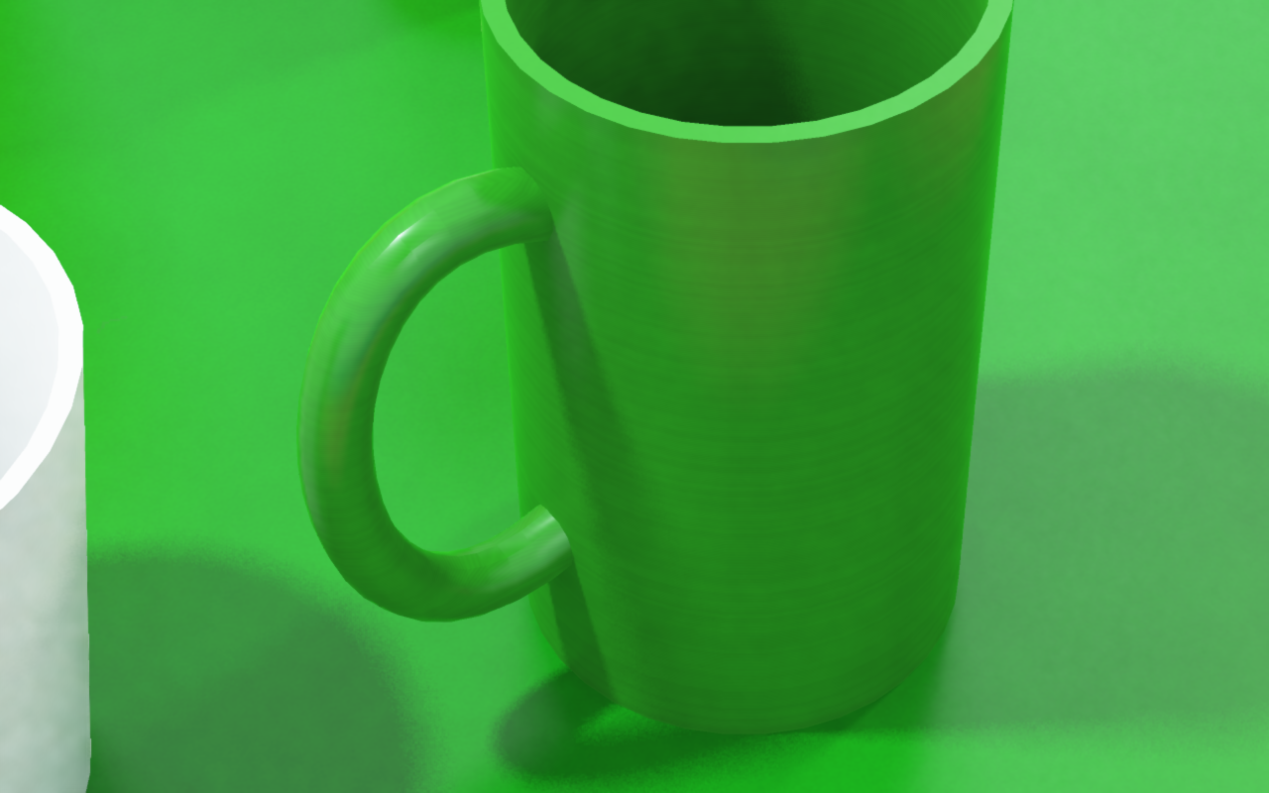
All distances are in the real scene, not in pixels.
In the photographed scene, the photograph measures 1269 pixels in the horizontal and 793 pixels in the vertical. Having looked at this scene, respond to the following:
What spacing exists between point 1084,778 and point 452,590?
0.096 metres

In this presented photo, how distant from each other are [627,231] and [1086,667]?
4.65 inches

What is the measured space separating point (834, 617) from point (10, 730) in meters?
0.115

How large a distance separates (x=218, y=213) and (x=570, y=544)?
129 millimetres

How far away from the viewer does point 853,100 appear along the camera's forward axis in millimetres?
391

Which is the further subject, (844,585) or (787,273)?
(844,585)

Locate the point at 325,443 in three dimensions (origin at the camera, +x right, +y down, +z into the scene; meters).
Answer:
(-0.039, 0.006, 0.345)

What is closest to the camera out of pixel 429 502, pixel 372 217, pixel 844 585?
pixel 844 585

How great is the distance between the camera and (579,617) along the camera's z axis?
397 millimetres

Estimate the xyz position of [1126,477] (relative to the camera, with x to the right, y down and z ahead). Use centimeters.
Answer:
(7.9, 1.3, 43.4)

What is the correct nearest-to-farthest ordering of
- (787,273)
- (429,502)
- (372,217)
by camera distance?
1. (787,273)
2. (429,502)
3. (372,217)

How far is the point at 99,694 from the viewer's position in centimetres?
40.8

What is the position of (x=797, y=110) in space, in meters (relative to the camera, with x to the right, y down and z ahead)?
(0.024, -0.042, 0.397)

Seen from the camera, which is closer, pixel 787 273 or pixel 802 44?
pixel 787 273

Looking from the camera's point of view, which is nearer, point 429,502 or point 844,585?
point 844,585

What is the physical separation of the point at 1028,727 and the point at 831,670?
0.032 meters

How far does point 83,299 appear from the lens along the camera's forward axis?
0.469 meters

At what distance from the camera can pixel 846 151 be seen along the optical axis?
1.056 feet

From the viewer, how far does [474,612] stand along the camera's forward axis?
38.3 cm

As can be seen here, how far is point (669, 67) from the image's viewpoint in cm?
39.1

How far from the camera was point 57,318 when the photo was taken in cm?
34.5

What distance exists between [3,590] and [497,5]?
0.095 metres

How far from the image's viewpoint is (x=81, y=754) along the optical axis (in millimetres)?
386
